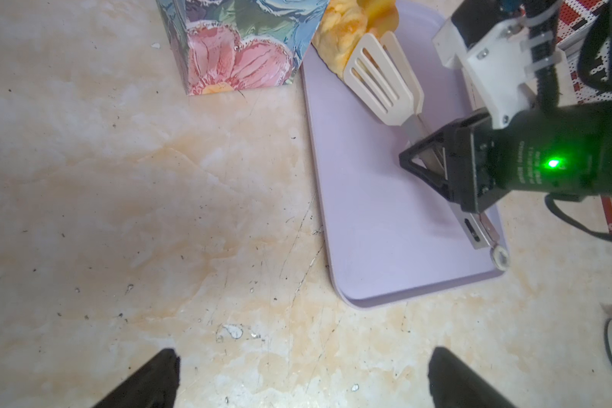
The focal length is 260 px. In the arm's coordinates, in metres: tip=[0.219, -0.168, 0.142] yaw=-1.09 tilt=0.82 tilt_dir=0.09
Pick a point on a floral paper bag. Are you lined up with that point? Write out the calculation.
Floral paper bag: pixel (240, 35)
Going straight down, the gripper lands at: (240, 326)
Offset right in the picture ≈ -0.022 m
Offset up in the picture ≈ 0.203 m
Picture right, in the arm's axes = (cos(yaw), sin(yaw)) = (cos(-1.09), sin(-1.09)) = (0.462, -0.887)
Picture up, in the arm's axes = (-sin(yaw), cos(yaw)) = (0.887, 0.462)
Move = offset right × picture right + offset up × picture up = -0.022 × (0.462, -0.887) + 0.203 × (0.887, 0.462) = (0.170, 0.113) m
New position = tip + move = (0.219, -0.168) + (0.170, 0.113) = (0.389, -0.055) m
Distance to move = √(0.170² + 0.113²) = 0.204 m
Lined up (within 0.02 m)? 0.204 ≥ 0.02, so no
